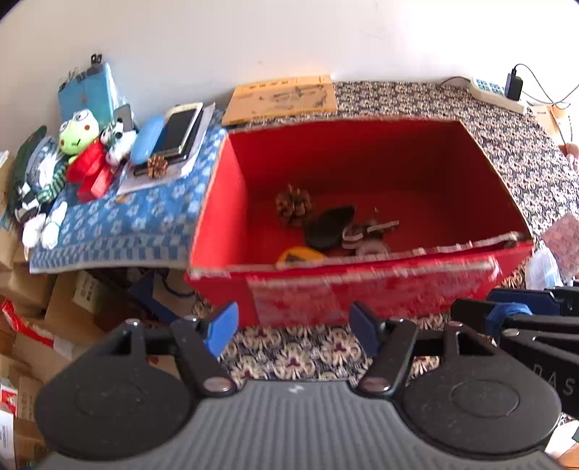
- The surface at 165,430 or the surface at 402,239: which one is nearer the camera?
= surface at 165,430
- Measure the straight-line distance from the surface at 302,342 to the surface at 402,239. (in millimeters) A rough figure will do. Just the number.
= 173
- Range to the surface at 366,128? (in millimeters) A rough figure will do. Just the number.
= 286
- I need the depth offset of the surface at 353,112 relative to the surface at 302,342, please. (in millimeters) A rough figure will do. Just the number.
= 227
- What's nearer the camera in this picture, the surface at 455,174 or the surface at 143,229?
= surface at 455,174
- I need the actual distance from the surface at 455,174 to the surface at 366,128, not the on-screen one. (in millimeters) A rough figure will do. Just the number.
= 130
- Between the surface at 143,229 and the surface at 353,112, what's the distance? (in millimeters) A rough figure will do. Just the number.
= 457
